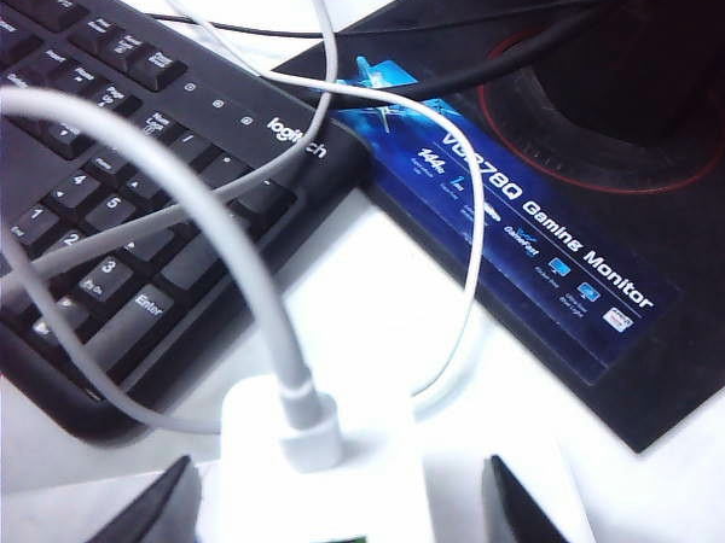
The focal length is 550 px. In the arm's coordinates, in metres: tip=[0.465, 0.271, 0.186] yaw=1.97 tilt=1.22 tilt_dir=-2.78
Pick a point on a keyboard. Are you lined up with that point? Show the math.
Keyboard: pixel (149, 304)
Spot straight below the gripper: (342, 464)
Error right in the picture ≈ -0.067 m
Error up in the picture ≈ 0.066 m
Picture right, in the arm's axes = (cos(yaw), sin(yaw)) = (cos(1.97), sin(1.97)) = (-0.389, 0.921)
Picture up, in the arm's axes = (-sin(yaw), cos(yaw)) = (-0.921, -0.389)
Move = error right × picture right + error up × picture up = -0.067 × (-0.389, 0.921) + 0.066 × (-0.921, -0.389) = (-0.035, -0.087) m
Target = tip + move = (0.465, 0.271) + (-0.035, -0.087) = (0.430, 0.184) m
Length of the move = √((-0.035)² + (-0.087)²) = 0.094 m
Lined up (within 0.02 m)? 0.094 ≥ 0.02, so no
